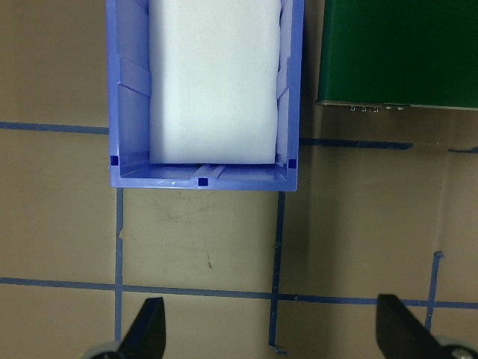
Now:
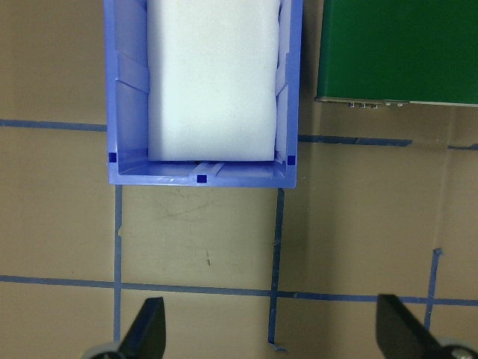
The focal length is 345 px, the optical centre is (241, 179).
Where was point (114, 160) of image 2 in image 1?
[116, 163]
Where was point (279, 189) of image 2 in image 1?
[280, 192]
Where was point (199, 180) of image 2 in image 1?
[200, 183]
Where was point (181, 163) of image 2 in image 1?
[182, 166]
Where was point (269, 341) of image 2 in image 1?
[270, 344]
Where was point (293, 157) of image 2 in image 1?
[294, 160]
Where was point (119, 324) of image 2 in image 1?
[119, 325]
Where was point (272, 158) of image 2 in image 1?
[273, 161]
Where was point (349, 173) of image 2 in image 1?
[350, 176]
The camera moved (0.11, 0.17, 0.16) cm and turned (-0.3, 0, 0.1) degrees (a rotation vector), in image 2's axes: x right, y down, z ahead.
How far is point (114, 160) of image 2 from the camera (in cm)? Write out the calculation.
Same point in image 1: (116, 163)
Lens distortion: small
With the camera's turn undone = (116, 163) rotated by (0.3, 0, -0.1) degrees = (116, 161)
Parallax in x = 116 - 114 = 2 px, too small to triangulate
Estimated depth ~ 36.3 cm
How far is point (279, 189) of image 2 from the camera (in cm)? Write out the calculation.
Same point in image 1: (280, 192)
Lens distortion: small
With the camera's turn undone = (280, 192) rotated by (0.3, 0, -0.1) degrees = (280, 190)
Parallax in x = 280 - 279 = 1 px, too small to triangulate
Estimated depth ~ 50.4 cm
